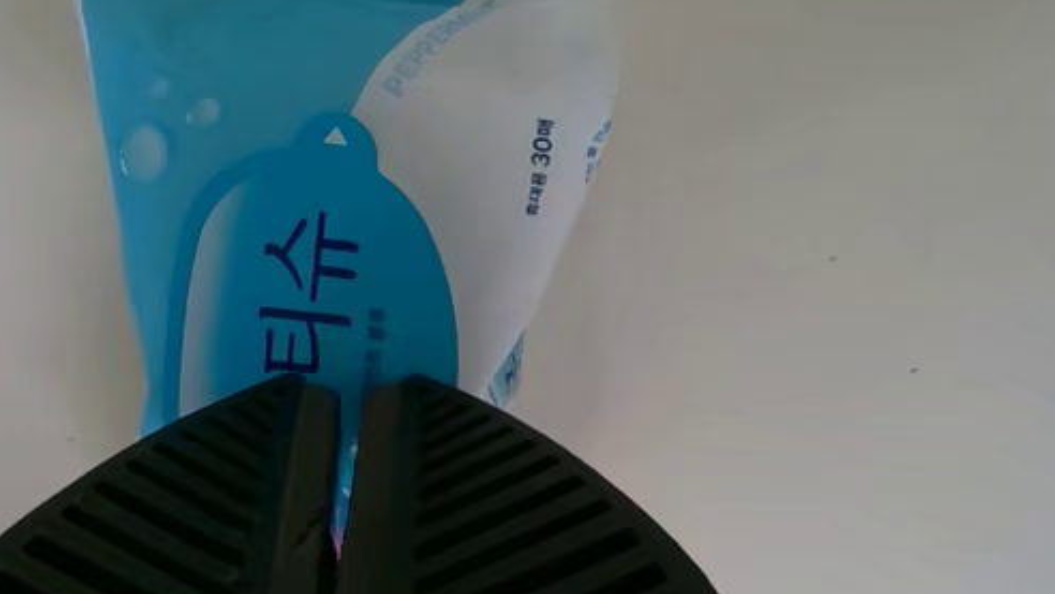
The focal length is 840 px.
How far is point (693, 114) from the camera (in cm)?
16.6
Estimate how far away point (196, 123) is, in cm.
12.1
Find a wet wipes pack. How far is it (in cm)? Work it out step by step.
Location: (354, 119)
Endpoints: (105, 140), (575, 213)
Span in the image = sqrt((575 - 105)^2 + (213 - 140)^2) = 476 px
Actual span ≈ 7.1 cm
Depth = focal length * actual span / span in the image = 840 * 7.1 / 476 = 12.5 cm
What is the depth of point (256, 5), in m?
0.122
